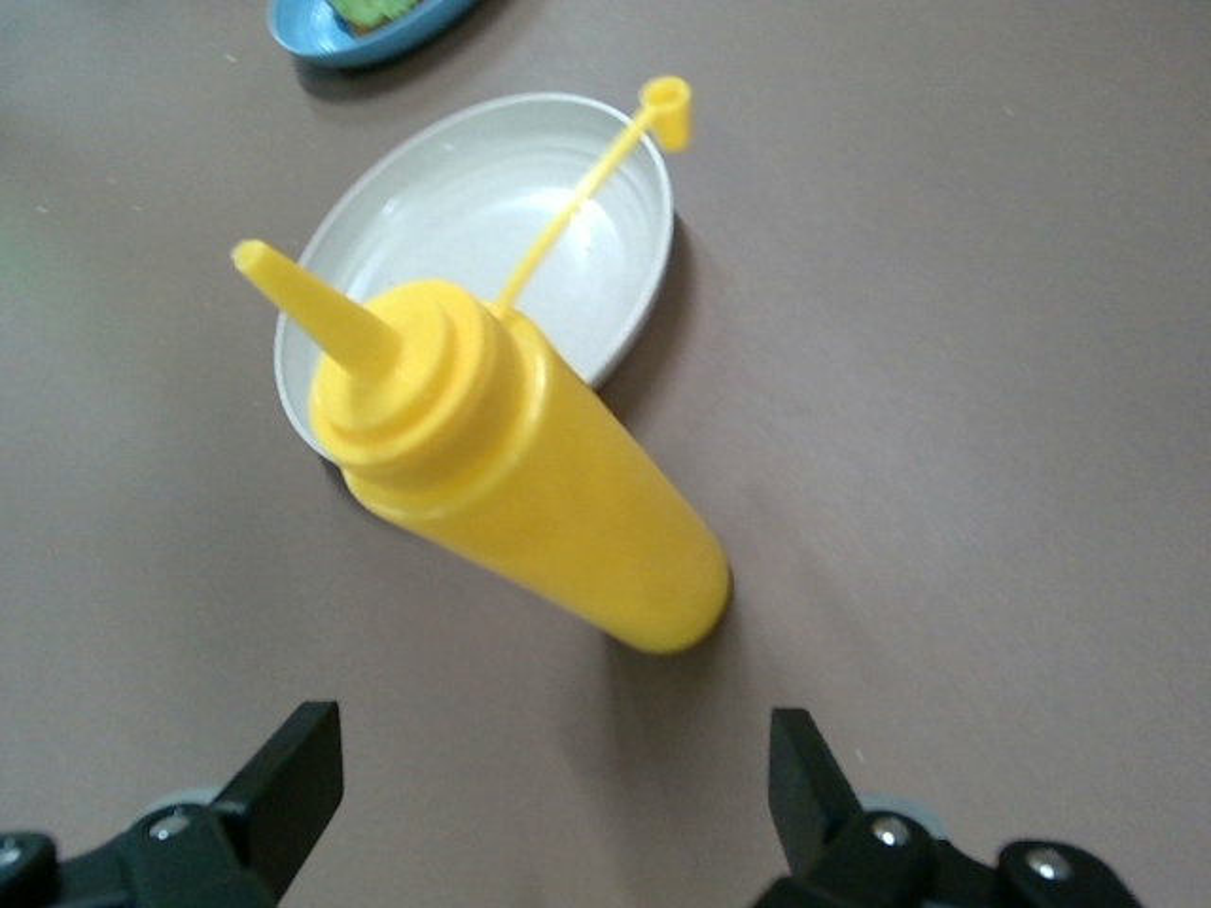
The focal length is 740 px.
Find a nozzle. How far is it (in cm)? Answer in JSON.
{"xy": [347, 331], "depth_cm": 11.6}
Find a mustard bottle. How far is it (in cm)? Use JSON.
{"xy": [460, 430], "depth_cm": 11.9}
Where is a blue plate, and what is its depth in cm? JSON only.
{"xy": [330, 36], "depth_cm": 48.2}
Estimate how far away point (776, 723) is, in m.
0.138
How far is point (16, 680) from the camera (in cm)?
35.5
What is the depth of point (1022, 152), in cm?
26.9
